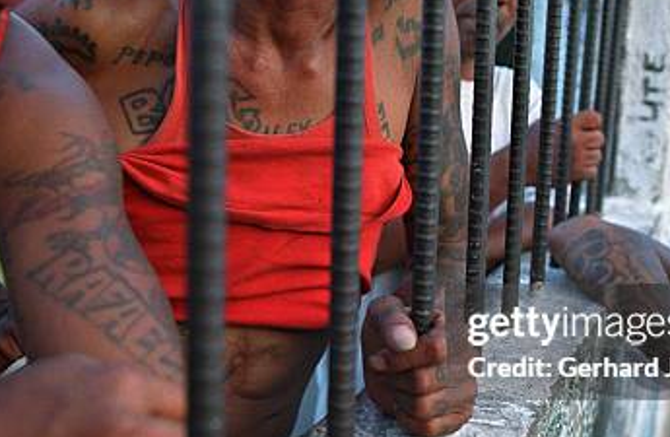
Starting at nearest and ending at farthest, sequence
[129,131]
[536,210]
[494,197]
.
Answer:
[129,131]
[536,210]
[494,197]

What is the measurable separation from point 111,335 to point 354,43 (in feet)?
1.32

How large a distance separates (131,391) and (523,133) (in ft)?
3.83

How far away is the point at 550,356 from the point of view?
178cm

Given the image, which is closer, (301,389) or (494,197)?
(301,389)

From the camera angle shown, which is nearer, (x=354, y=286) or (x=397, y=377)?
(x=354, y=286)

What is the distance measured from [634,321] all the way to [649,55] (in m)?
1.30

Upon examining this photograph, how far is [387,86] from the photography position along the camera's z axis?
1744mm

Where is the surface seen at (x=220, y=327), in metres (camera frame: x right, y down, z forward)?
(-0.10, 0.09, 0.78)

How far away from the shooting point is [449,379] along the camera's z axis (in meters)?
1.37

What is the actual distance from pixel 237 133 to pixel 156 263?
0.26 m

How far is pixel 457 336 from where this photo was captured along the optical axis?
1544 millimetres

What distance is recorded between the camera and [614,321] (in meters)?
2.30

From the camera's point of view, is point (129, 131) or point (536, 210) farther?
point (536, 210)

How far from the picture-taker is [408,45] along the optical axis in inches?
71.3

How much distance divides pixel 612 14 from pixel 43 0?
180 cm

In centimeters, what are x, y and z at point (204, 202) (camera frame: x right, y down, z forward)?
(-10, -1, 74)

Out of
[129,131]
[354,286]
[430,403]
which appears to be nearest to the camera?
[354,286]

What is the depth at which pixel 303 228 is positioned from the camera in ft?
5.20

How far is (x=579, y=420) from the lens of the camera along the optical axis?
6.47 ft

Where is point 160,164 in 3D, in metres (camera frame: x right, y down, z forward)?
(-0.29, -0.09, 1.51)

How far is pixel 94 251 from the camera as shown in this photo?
103cm

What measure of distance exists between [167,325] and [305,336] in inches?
26.4
